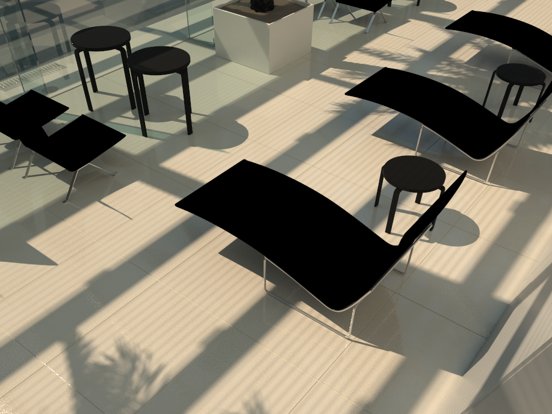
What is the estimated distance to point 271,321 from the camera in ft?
13.3

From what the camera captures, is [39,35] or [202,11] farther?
[202,11]

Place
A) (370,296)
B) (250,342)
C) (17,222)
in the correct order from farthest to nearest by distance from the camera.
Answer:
(17,222) > (370,296) > (250,342)

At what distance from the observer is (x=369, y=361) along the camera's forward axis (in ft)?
12.3

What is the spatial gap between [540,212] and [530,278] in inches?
50.0

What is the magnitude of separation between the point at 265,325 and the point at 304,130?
121 inches

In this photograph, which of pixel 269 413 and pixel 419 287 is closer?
pixel 269 413

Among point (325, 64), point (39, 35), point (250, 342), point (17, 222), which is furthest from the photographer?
point (325, 64)

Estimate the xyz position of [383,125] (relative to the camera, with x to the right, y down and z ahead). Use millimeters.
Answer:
(1294, -955, 6604)

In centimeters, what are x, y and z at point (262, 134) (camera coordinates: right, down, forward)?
(-16, -83, 638)

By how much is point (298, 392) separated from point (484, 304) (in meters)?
1.78

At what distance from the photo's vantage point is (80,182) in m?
5.54

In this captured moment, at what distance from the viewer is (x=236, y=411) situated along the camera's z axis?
3.39 metres

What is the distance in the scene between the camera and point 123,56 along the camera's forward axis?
6439mm

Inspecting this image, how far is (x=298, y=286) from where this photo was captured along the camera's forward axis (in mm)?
4384

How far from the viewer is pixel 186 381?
3587 mm

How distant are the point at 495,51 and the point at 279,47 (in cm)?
335

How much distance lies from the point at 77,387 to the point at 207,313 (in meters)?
1.12

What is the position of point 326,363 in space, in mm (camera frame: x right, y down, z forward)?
(375, 1141, 3740)

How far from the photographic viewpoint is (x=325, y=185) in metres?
5.57

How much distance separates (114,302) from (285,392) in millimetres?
1619

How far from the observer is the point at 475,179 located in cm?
568

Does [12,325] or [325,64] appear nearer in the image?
[12,325]
